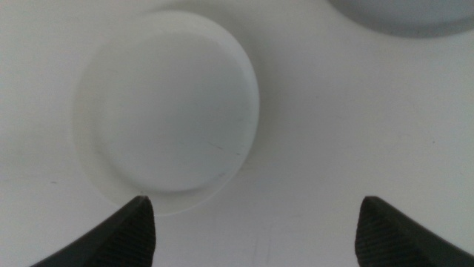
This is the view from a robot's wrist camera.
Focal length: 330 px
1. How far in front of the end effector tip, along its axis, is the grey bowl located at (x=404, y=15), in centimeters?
Approximately 19.5 centimeters.
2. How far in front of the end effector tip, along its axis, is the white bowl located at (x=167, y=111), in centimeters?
Approximately 20.5 centimeters.
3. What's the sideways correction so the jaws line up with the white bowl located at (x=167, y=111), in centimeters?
Approximately 7.3 centimeters left.
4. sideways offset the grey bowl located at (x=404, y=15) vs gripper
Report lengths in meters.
0.131 meters right to line up with the grey bowl located at (x=404, y=15).
